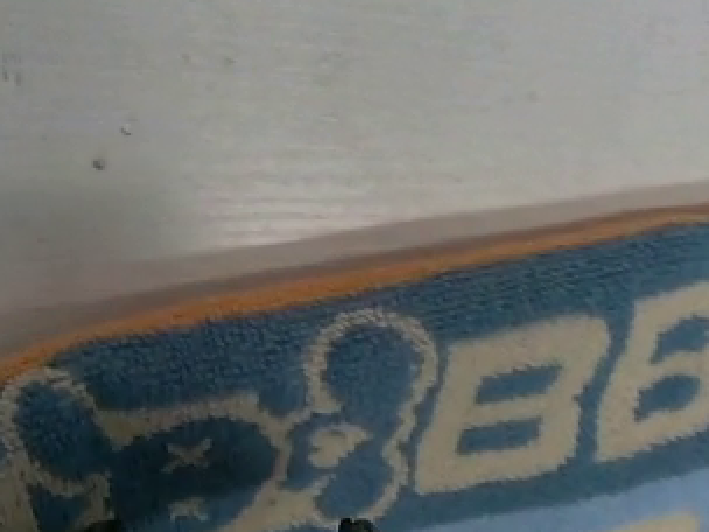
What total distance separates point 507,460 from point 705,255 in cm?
5.5

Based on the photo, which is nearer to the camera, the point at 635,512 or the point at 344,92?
the point at 344,92

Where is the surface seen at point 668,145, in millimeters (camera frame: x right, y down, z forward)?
(59, -22, 180)

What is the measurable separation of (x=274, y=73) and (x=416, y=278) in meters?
0.041

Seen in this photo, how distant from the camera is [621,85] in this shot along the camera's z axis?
17.2cm

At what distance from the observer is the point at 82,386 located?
0.462ft

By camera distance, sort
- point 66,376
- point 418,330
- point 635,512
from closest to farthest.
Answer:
1. point 66,376
2. point 418,330
3. point 635,512

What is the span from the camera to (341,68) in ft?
0.495

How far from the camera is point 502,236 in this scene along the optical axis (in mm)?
173

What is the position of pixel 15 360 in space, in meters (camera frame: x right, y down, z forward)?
(-0.055, 0.015, 0.142)

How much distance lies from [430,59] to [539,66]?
0.021m

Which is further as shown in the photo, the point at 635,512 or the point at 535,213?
the point at 635,512

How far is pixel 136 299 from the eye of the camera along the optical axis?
0.151 metres

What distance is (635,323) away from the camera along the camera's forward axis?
17.9 centimetres

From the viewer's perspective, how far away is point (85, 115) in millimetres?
138

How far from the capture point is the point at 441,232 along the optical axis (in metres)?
0.168

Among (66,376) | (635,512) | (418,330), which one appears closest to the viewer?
(66,376)

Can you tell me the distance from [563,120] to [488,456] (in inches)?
2.55

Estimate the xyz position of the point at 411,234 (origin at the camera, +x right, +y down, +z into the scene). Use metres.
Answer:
(0.010, -0.005, 0.166)

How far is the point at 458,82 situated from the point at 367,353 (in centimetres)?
4.8

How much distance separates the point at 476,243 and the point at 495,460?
0.147 ft

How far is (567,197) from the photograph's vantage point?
176mm
